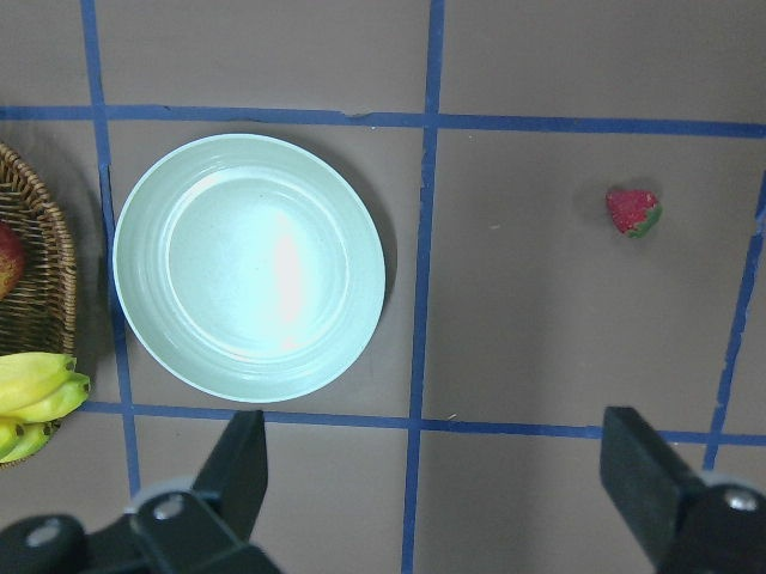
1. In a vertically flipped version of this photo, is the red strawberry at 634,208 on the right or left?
Right
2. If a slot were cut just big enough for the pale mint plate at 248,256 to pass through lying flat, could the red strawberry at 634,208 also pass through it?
Yes
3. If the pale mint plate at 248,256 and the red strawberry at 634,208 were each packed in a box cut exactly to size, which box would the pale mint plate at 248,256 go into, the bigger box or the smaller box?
The bigger box
